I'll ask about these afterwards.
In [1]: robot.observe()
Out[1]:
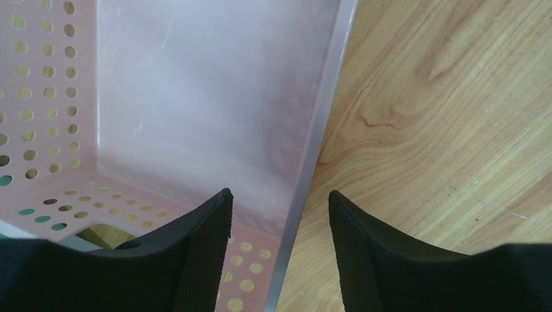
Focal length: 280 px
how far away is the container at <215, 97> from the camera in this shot approx. 0.204 metres
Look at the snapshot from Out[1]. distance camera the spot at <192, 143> approx. 0.221 metres
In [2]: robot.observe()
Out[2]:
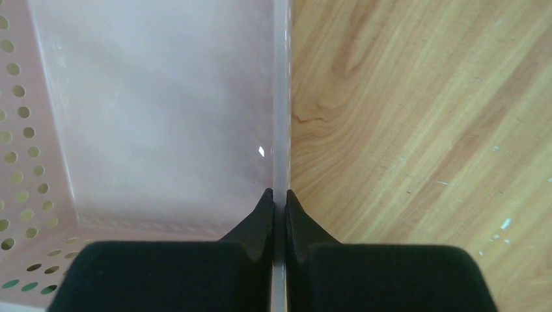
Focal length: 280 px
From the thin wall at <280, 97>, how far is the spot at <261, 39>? approx. 0.040 metres
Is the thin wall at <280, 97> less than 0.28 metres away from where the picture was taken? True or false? true
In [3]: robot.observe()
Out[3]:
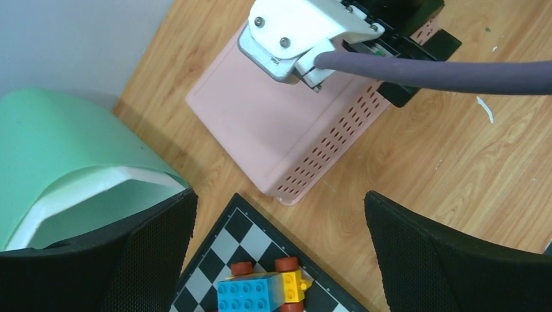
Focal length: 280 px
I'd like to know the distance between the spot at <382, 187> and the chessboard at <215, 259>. approx. 0.248 metres
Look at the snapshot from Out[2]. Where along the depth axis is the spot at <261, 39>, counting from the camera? approx. 0.183 metres
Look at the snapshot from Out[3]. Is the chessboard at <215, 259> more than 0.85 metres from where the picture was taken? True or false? false
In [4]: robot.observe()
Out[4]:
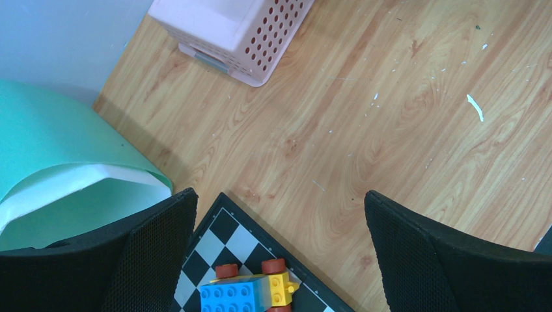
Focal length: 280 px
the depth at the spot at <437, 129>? approx. 0.314 metres
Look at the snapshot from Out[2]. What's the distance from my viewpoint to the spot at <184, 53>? approx. 0.195 metres
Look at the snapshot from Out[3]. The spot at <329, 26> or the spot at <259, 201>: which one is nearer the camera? the spot at <329, 26>
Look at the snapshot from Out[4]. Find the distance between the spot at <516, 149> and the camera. approx. 0.282 metres
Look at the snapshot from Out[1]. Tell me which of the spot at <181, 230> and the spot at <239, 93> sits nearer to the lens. the spot at <181, 230>
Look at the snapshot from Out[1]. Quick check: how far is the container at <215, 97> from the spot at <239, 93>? approx. 0.020 metres
